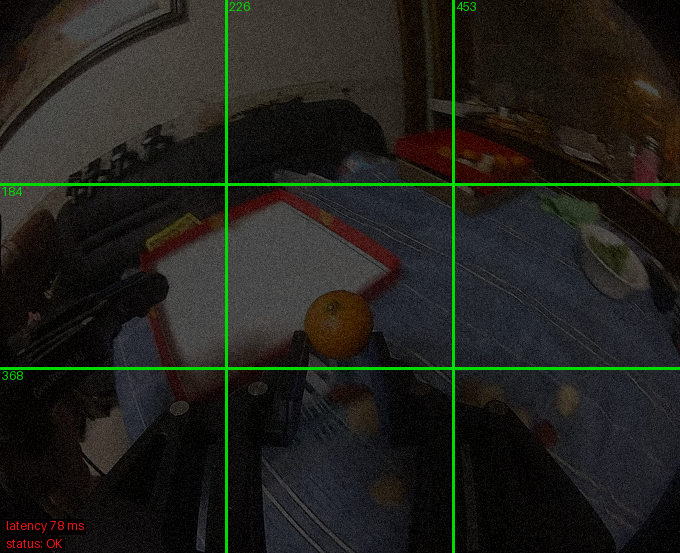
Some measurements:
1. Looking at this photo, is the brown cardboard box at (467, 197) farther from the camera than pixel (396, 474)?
yes
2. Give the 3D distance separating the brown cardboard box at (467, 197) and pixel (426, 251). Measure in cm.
approx 14.5 cm
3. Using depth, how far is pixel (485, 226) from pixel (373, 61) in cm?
Straight line: 144.3 cm.
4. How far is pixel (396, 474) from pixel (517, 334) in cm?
They're about 18.0 cm apart.
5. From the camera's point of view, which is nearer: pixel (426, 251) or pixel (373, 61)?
Pixel (426, 251) is closer.
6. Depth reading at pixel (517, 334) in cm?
Estimated at 21.7 cm.
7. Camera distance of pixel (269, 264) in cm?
32.1 cm.
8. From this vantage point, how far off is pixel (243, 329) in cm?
25.1 cm or so.
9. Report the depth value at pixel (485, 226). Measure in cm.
That's 35.9 cm.
